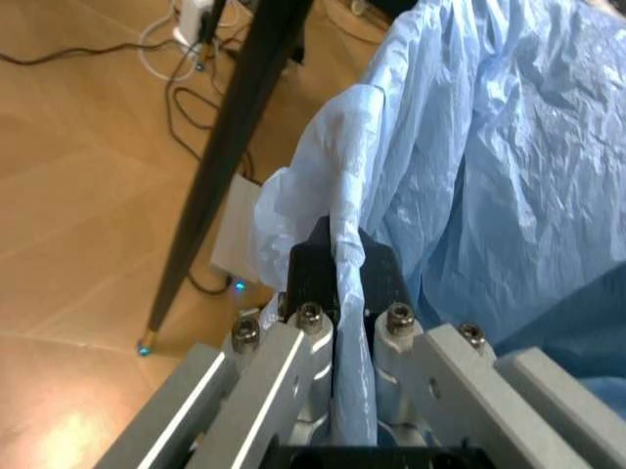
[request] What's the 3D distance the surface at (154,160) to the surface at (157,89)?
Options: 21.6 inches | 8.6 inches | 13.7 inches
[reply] 8.6 inches
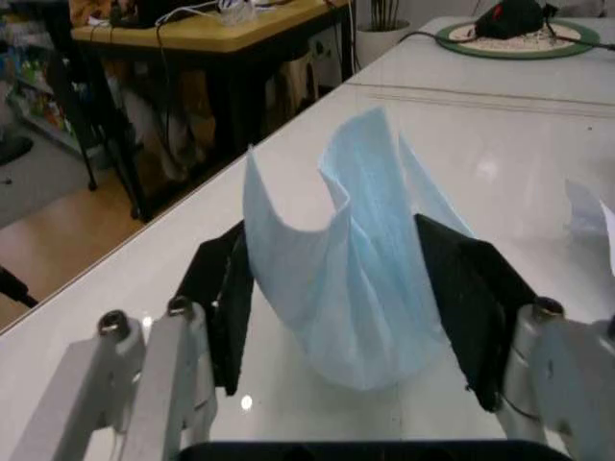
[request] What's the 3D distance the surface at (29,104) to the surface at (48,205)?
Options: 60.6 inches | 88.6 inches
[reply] 60.6 inches
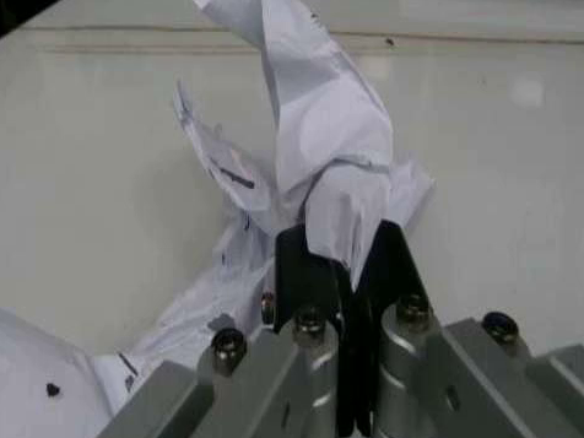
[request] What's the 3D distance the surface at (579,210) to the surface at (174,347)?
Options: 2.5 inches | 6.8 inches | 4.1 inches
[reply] 6.8 inches
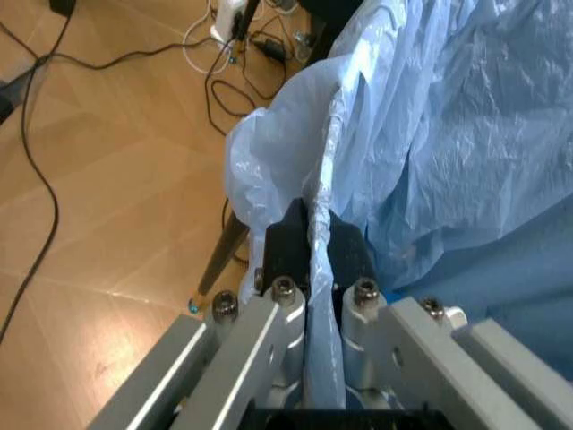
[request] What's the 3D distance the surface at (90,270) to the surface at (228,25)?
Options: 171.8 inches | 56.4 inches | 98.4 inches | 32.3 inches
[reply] 32.3 inches
